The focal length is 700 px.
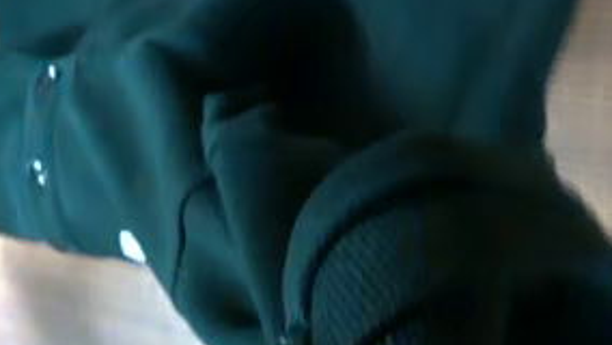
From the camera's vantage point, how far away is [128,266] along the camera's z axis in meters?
0.44

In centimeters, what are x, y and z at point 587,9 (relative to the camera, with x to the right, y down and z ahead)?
(11.2, -6.4, 26.4)

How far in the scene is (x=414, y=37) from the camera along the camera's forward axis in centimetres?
29.7

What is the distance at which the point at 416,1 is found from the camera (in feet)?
0.97

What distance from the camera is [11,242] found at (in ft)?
1.69

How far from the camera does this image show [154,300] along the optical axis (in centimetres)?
43.0

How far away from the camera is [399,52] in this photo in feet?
0.98

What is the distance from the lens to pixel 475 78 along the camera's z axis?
0.28 m

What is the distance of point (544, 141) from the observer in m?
0.28

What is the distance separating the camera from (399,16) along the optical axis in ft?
0.99

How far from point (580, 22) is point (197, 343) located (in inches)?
10.74

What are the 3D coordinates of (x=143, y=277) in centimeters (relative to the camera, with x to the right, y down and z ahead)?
(-9.6, 6.1, 43.3)

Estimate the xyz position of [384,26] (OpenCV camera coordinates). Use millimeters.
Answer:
(35, -65, 304)
